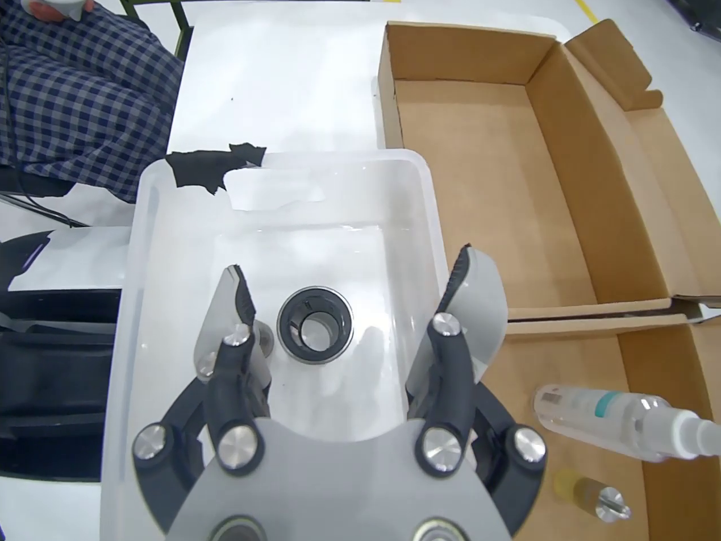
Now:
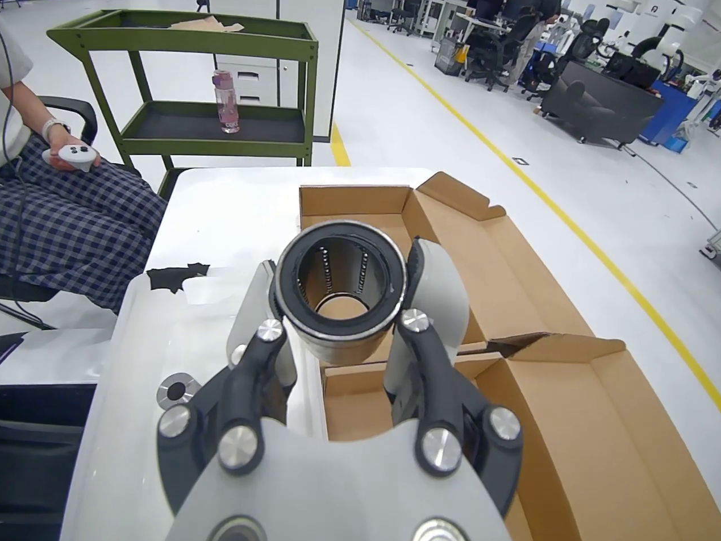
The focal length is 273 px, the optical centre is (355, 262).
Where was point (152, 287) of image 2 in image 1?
[178, 183]
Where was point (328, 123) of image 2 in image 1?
out of view
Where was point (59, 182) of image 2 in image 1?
[47, 40]
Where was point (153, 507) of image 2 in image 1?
hidden
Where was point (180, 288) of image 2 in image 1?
[221, 185]
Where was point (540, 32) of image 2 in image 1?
out of view
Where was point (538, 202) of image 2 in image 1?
hidden
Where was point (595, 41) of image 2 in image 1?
out of view
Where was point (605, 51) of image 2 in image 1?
out of view
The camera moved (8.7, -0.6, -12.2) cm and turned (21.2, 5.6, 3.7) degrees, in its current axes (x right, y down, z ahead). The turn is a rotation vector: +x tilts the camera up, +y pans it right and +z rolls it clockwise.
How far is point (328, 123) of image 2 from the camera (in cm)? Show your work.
In image 1: out of view, so can't triangulate
Depth by eye ≈ 195.3 cm
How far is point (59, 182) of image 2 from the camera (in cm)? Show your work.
In image 1: (47, 40)
Lens distortion: too large to triangulate
Depth by eye ≈ 55.7 cm
